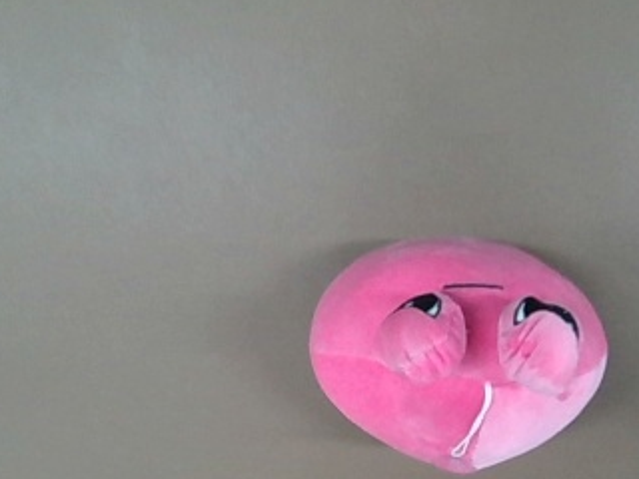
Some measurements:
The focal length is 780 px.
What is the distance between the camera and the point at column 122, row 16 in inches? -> 22.7 in
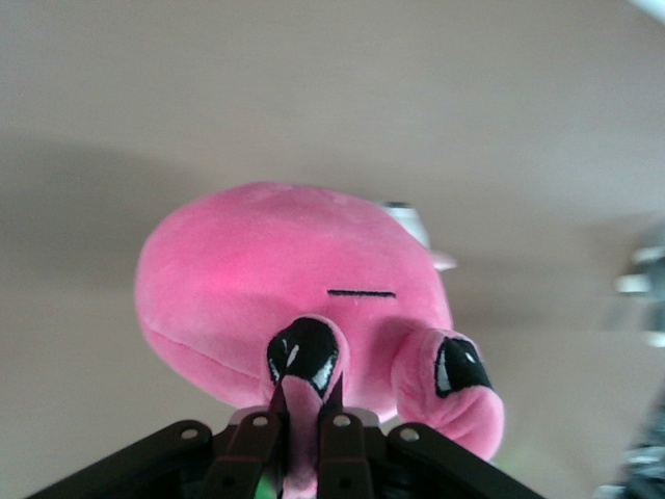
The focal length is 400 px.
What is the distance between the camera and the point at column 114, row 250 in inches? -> 19.0 in
